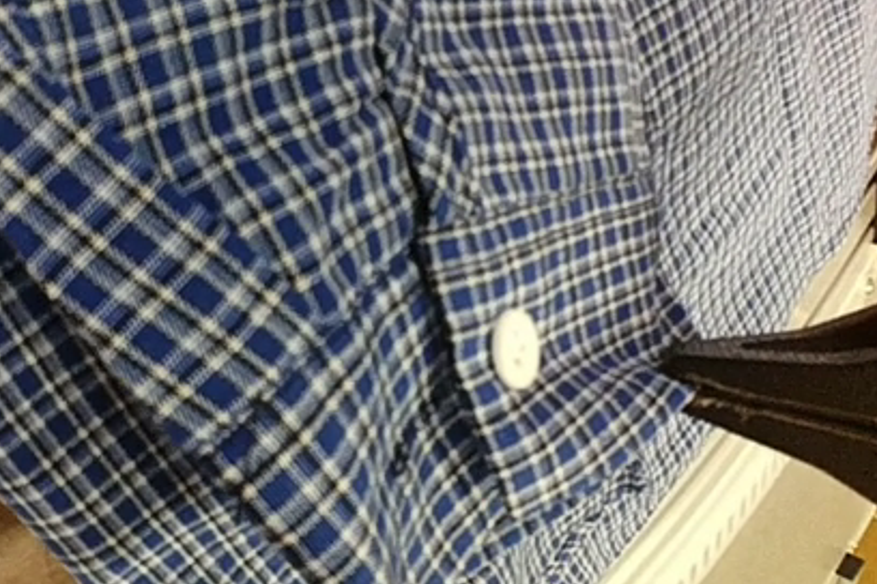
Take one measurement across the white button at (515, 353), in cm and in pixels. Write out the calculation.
True size ≈ 1.3 cm
Edge pixels: (515, 308), (515, 389)
Size in the image = 389 − 308 = 81 px
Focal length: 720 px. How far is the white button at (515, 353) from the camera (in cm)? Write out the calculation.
Distance from the camera = focal length × true size ÷ size in the image = 720 × 1.3 ÷ 81 = 11.6 cm
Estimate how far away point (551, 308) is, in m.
0.124
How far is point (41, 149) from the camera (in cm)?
7.4
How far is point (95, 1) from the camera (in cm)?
8.1
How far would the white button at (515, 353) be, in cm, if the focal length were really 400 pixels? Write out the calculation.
Distance from the camera = focal length × true size ÷ size in the image = 400 × 1.3 ÷ 81 = 6.4 cm
